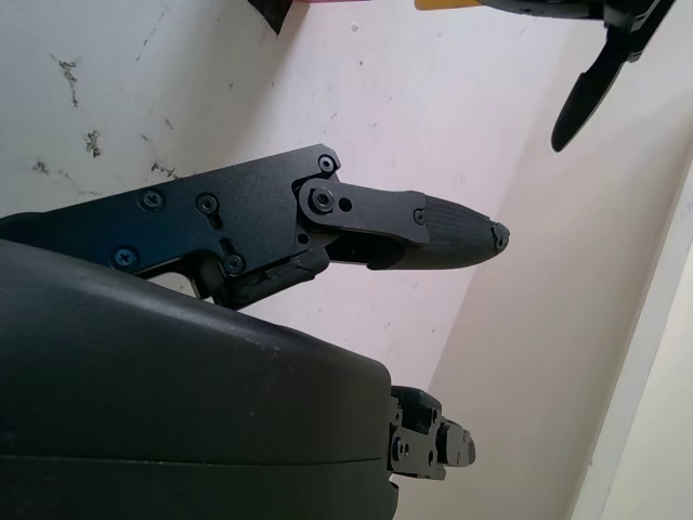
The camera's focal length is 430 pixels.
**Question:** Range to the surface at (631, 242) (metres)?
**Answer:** 0.588 m.

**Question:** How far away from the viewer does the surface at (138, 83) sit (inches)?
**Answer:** 7.8 in.

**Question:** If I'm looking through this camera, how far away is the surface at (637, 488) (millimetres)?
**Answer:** 507 mm.

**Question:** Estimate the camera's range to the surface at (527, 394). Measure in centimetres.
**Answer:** 57.3 cm.

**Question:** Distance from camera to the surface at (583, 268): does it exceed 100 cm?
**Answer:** No.

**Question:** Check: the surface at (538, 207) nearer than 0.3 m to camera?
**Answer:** No.

